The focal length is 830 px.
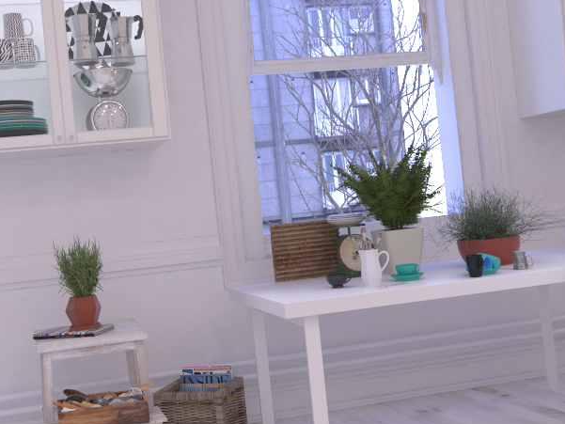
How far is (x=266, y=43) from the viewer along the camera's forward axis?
3928mm

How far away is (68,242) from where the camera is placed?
3485 millimetres

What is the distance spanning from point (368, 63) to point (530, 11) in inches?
30.4

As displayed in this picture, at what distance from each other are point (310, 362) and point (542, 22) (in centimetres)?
209

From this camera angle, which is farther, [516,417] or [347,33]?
[347,33]

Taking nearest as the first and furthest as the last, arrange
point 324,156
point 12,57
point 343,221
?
point 12,57
point 343,221
point 324,156

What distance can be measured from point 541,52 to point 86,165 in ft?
7.02

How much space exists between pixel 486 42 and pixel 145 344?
85.3 inches

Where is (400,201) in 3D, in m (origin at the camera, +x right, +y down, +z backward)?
(0.46, -0.04, -3.33)

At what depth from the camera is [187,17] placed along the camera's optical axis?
366 cm

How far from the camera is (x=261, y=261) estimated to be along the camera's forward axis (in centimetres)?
375

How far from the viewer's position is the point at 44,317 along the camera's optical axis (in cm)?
345

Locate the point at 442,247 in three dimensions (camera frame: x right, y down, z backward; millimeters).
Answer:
(749, 168, -4021)

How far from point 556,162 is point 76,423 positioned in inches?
106

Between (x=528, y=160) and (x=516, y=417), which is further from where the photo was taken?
(x=528, y=160)

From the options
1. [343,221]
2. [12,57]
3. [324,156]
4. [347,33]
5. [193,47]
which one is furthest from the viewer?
[324,156]

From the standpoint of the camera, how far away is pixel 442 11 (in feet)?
13.5

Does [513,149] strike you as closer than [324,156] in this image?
Yes

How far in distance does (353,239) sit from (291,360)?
985 millimetres

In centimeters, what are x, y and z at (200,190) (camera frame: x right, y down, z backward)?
(-36, -10, -367)

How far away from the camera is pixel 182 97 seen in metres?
3.65

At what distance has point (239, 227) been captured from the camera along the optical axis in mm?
3719

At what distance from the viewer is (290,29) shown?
156 inches
